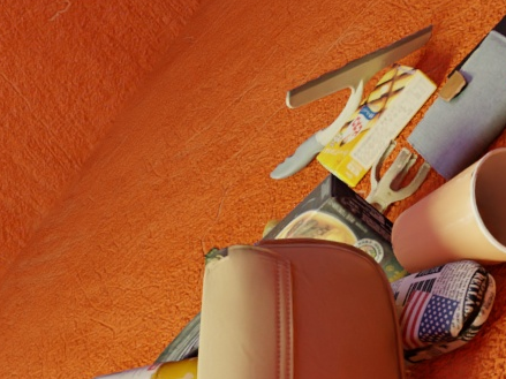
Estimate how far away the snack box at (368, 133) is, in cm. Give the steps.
Edges: (417, 69), (333, 174)
Actual span ≈ 14.5 cm
Span in the image = √((417 − 333)² + (174 − 69)²) = 134 px
Focal length ≈ 1060 px
Depth = focal length × actual span ÷ span in the image = 1060 × 14.5 ÷ 134 = 114.7 cm
